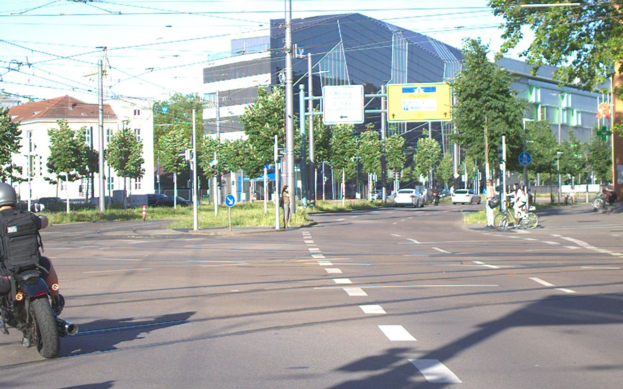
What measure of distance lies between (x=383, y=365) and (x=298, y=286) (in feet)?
32.6

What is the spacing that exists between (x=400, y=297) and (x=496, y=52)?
43626 millimetres

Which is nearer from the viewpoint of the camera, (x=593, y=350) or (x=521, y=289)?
(x=593, y=350)

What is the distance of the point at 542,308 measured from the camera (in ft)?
58.7

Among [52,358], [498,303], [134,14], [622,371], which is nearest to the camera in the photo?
[622,371]

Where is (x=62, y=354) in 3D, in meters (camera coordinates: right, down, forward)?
(-2.12, 1.35, 12.58)

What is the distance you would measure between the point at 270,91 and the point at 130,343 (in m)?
58.0

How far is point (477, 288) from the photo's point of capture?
841 inches

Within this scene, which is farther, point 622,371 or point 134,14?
point 134,14

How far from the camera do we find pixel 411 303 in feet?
62.8

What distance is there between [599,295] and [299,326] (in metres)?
5.57

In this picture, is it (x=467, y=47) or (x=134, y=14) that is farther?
(x=467, y=47)

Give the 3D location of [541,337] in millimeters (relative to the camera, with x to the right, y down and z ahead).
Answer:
(2271, 1407, 14693)

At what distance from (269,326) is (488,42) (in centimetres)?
4779

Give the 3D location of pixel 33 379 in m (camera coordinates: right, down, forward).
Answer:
(-2.21, 1.46, 11.73)

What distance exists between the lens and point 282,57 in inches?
1994

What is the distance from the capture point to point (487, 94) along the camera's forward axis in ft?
205

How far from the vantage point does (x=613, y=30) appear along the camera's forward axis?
183ft

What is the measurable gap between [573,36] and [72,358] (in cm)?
4580

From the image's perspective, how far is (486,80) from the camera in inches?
2436

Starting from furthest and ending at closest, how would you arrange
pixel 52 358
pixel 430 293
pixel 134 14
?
pixel 134 14 → pixel 430 293 → pixel 52 358

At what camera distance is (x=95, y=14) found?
32.8 meters

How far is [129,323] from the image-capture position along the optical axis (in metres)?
16.5
